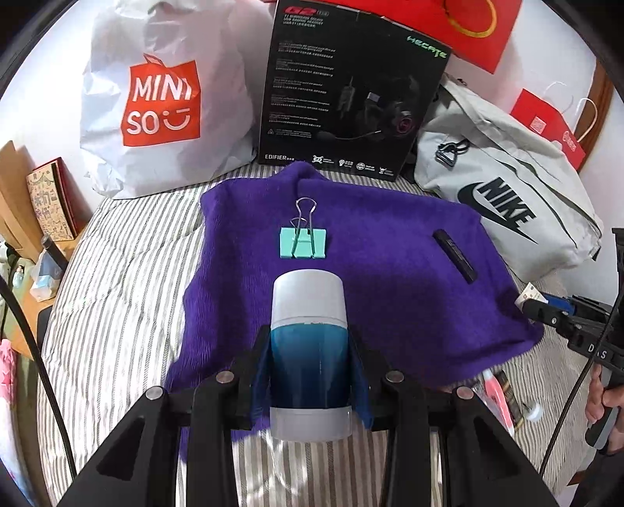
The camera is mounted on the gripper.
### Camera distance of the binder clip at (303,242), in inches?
8.5 in

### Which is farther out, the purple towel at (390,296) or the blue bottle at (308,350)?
the purple towel

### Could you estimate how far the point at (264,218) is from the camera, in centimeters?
23.1 cm

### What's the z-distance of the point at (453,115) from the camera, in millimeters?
222 mm

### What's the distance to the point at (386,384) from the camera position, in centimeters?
7.1 cm

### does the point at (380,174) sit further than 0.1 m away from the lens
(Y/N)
Y

